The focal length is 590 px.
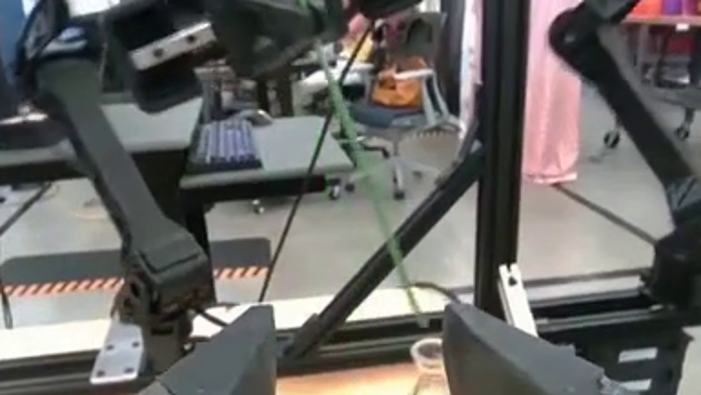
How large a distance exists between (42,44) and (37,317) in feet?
7.609

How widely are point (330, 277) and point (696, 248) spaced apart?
7.338 ft

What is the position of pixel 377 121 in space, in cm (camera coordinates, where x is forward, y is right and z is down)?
(400.9, 17.3, -50.2)

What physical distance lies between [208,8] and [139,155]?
0.899 metres

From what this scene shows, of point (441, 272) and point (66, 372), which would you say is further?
point (441, 272)

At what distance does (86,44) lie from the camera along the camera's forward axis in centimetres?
62.2

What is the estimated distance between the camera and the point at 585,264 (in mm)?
2926

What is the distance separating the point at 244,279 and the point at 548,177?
230.4 cm

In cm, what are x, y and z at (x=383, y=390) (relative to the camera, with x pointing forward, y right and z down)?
(60.9, 3.4, 20.2)

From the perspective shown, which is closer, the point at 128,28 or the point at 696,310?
the point at 128,28

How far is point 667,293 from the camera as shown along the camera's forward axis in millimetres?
727

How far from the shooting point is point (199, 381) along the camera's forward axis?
0.071 metres

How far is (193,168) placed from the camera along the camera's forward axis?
1212mm

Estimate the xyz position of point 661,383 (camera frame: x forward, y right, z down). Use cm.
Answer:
(71.7, 37.1, 22.3)

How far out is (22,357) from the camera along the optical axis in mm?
650

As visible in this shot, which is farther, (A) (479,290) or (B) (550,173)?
(B) (550,173)

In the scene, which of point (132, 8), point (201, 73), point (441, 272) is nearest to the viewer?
point (132, 8)

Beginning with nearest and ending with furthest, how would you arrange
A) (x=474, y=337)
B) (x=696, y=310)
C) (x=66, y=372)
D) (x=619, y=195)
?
(x=474, y=337)
(x=66, y=372)
(x=696, y=310)
(x=619, y=195)

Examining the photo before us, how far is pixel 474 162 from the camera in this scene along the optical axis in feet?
2.007

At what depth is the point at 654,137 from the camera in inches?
26.68

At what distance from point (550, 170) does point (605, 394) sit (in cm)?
420.1

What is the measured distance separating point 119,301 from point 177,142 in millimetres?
649

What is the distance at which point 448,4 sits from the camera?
459.5cm
